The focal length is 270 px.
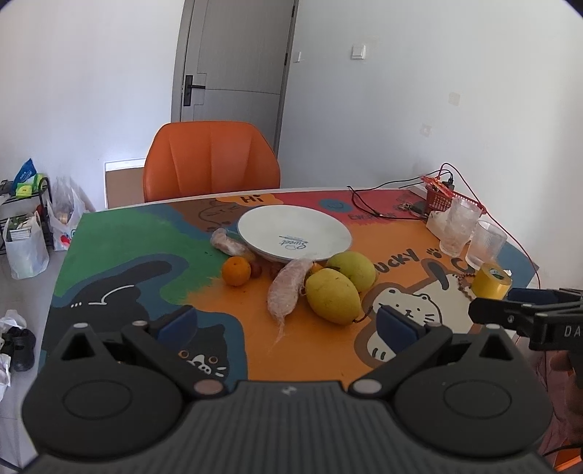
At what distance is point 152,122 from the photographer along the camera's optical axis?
162.0cm

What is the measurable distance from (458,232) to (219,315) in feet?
1.708

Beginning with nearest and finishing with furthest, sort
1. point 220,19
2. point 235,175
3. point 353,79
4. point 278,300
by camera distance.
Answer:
point 278,300, point 235,175, point 353,79, point 220,19

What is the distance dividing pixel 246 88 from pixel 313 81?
0.543 m

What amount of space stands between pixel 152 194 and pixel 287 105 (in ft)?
5.165

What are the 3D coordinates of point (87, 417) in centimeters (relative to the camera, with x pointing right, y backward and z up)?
(-4.6, -3.9, -4.0)

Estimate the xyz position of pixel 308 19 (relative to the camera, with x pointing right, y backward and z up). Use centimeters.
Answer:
(15.0, -149.6, 165.3)

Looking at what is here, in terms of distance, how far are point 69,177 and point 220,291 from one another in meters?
1.947

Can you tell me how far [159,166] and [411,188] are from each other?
0.934 m

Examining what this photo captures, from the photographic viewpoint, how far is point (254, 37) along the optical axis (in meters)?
1.606

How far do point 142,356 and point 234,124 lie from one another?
0.978 metres

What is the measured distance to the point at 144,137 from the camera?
1646 mm

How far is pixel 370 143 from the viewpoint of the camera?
4.234ft

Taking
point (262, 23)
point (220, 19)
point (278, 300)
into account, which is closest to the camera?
point (278, 300)

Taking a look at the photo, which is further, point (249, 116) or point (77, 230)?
point (249, 116)

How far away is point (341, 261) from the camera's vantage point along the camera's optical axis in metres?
0.374

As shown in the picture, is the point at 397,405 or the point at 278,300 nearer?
the point at 397,405

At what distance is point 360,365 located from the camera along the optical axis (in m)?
0.290

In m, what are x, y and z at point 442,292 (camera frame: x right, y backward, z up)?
(0.281, -0.430, -0.090)

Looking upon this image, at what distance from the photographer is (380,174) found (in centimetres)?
126.9

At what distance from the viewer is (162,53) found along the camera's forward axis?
1375 mm

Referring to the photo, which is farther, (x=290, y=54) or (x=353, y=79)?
(x=290, y=54)

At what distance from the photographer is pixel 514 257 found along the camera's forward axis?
0.609 meters
